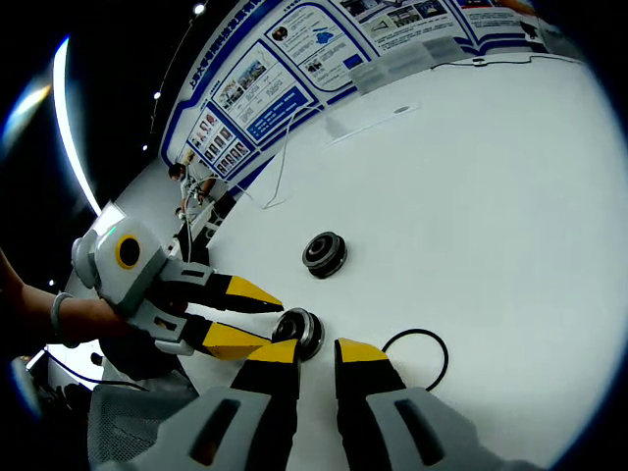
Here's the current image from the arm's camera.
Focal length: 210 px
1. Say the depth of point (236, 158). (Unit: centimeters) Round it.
around 287 cm
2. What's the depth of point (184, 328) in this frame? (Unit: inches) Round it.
around 5 in
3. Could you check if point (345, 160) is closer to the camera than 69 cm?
yes
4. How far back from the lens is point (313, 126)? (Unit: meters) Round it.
around 0.89 m
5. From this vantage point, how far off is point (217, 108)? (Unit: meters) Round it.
around 2.17 m
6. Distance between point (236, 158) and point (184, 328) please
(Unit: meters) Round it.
around 3.28 m
